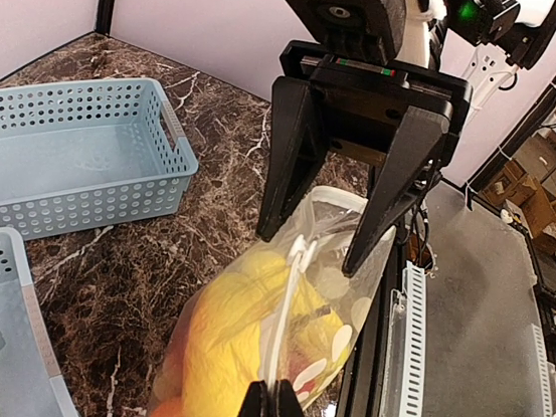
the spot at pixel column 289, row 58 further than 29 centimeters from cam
No
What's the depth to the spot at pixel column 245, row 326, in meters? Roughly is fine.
0.17 meters from the camera.
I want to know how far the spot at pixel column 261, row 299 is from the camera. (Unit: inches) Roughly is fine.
Estimated at 7 inches.
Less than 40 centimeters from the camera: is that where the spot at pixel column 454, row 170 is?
No
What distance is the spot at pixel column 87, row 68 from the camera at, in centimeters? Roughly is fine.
The depth is 57 centimeters.
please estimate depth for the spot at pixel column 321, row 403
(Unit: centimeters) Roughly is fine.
34 centimeters, roughly.
